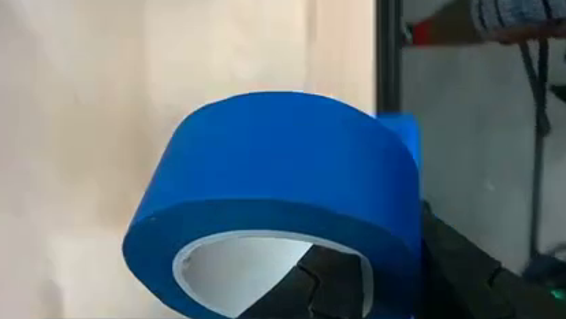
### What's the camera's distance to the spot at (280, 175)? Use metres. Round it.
about 0.07 metres

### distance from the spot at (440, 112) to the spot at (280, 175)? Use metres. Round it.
about 1.39 metres

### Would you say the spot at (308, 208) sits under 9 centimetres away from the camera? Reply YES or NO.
YES

